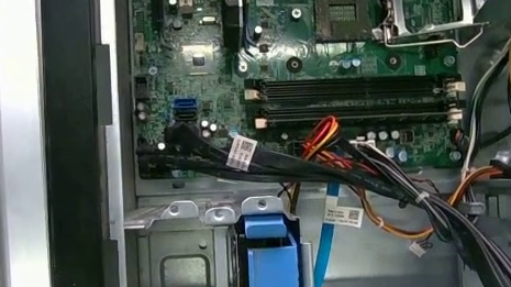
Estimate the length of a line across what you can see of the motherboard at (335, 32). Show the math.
True size ≈ 22.9 cm
Edge pixels: (132, 32), (445, 32)
Size in pixels = 445 − 132 = 313 px
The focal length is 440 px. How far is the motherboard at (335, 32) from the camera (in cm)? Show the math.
Distance from the camera = focal length × true size / size in pixels = 440 × 22.9 / 313 = 32.2 cm
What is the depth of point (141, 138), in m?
0.314
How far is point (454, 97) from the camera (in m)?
0.315
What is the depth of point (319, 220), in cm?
33.3
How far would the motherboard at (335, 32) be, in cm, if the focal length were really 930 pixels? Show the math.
Distance from the camera = focal length × true size / size in pixels = 930 × 22.9 / 313 = 68.0 cm
